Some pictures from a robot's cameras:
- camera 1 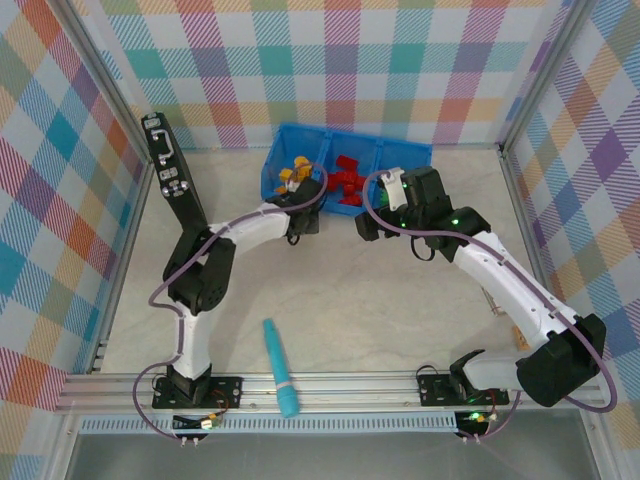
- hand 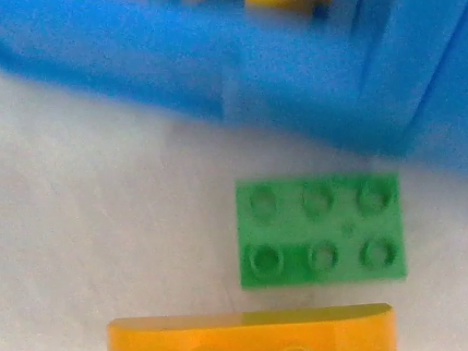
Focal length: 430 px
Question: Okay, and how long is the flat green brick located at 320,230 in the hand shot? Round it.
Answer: about 5 centimetres

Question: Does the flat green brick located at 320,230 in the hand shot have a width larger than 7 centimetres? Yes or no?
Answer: no

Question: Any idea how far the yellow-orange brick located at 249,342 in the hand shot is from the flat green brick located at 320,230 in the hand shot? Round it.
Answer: about 6 centimetres

